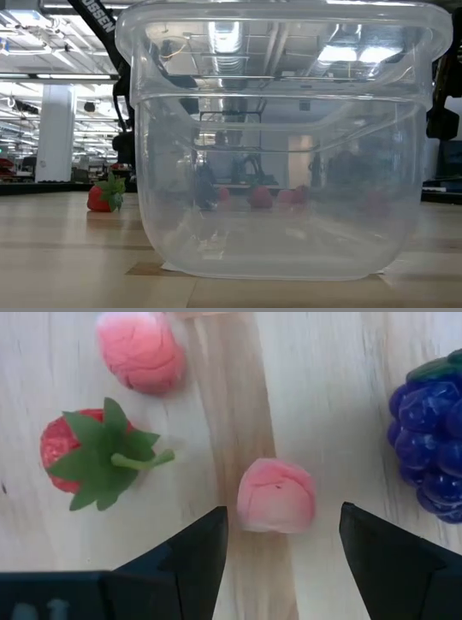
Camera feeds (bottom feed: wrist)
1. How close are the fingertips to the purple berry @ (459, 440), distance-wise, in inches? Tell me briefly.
The Euclidean distance from the gripper fingertips to the purple berry @ (459, 440) is 2.5 inches.
